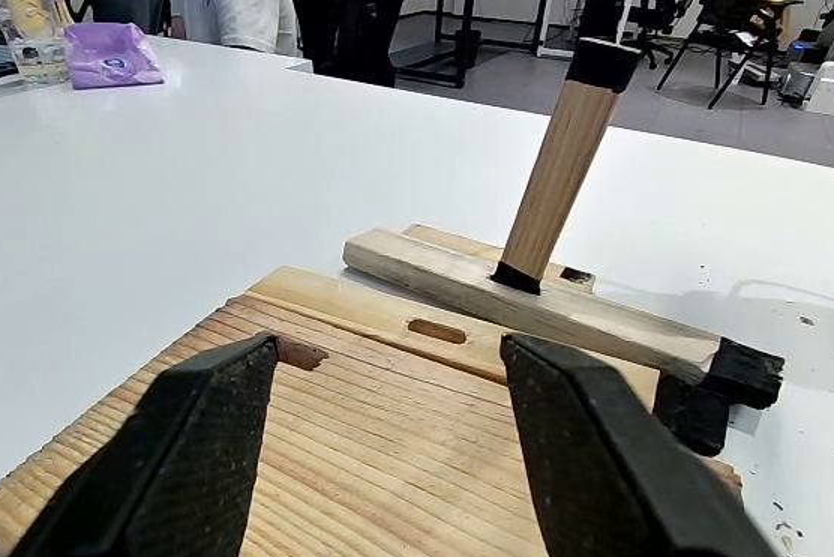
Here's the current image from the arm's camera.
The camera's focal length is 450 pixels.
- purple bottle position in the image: not in the image
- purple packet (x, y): [113, 54]
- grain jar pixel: grain jar not found
